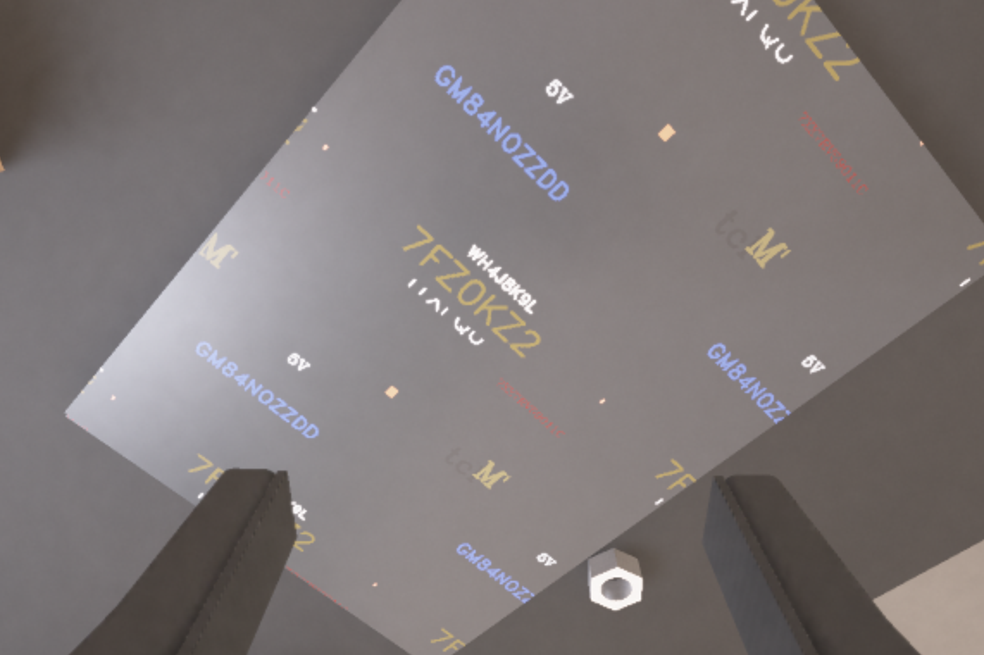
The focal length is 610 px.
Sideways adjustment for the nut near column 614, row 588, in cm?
3.8 cm to the right
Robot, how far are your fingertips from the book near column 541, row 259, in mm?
77 mm
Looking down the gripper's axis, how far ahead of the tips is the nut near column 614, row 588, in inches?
3.2 in
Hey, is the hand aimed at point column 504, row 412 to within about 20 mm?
no
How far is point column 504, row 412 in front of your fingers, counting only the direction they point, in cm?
7.6 cm
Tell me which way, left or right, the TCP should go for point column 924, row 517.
right
